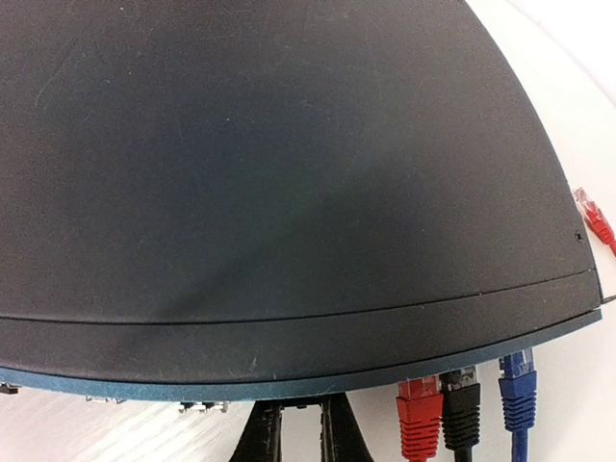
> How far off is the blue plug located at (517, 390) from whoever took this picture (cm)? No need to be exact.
9 centimetres.
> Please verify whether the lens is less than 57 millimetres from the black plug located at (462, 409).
No.
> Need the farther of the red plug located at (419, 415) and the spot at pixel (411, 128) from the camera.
The spot at pixel (411, 128).
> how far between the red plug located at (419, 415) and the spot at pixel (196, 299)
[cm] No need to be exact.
8 centimetres.
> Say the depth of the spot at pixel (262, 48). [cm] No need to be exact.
12 centimetres.
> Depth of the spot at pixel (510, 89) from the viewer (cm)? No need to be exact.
13 centimetres.
